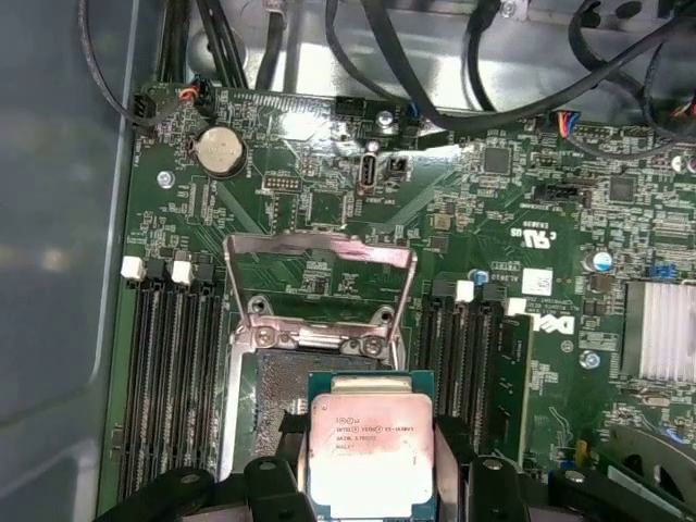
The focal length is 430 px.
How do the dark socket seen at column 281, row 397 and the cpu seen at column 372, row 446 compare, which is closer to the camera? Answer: cpu
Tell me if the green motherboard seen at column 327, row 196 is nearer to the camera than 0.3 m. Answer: yes
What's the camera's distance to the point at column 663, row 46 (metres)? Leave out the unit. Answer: 0.205
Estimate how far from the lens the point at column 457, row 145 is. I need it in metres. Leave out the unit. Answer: 0.194
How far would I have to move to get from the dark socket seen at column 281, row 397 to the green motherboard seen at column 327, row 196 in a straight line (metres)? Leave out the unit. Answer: 0.090
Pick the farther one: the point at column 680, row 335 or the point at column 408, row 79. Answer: point at column 680, row 335
